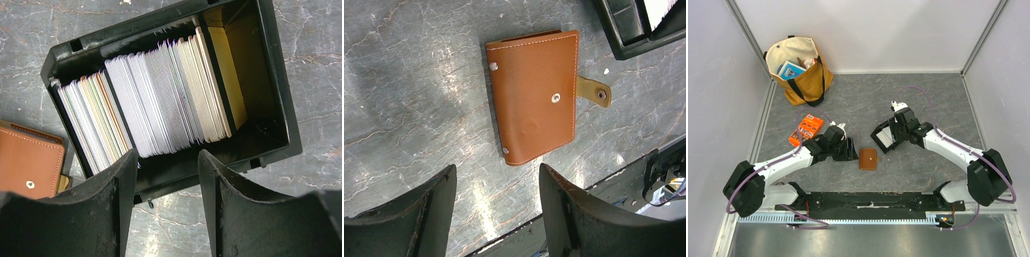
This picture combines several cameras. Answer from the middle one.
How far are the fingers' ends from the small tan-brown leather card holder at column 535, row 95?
78 millimetres
